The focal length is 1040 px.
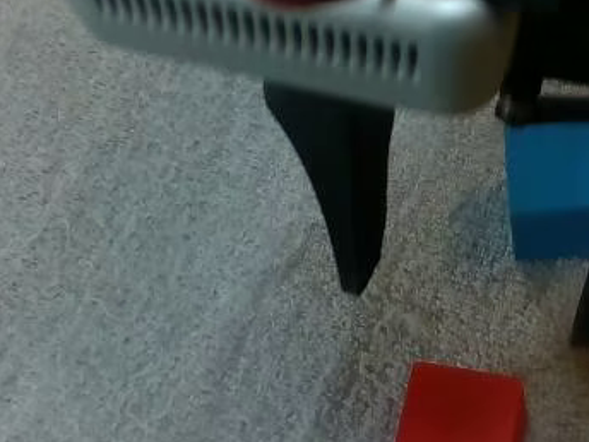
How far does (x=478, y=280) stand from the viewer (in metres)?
0.413

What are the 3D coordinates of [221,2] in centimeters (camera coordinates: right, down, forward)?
(-1.2, -3.6, 17.7)

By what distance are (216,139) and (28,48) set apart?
0.114 meters

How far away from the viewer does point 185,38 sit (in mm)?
188

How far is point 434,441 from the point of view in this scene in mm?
346

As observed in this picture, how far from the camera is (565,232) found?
0.389m

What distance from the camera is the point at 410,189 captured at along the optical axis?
0.440 meters

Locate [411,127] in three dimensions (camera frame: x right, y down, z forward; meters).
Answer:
(0.051, -0.041, 0.454)

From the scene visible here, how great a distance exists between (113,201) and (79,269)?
34mm

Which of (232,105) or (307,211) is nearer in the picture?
(307,211)

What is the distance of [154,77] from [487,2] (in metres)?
0.351

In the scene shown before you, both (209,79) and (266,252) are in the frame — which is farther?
(209,79)

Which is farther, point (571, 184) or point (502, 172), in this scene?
point (502, 172)

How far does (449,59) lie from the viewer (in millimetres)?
167

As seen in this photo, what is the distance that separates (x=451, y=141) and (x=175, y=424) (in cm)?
16.4

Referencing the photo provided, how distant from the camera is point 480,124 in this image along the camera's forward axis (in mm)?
447

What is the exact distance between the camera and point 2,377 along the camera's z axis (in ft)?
1.463
